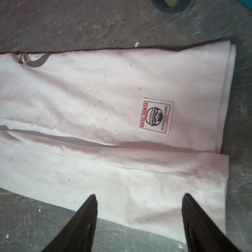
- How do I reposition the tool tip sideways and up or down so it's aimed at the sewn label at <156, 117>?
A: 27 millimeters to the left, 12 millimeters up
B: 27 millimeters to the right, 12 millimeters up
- B
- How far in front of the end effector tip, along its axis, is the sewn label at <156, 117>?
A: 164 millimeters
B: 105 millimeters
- B
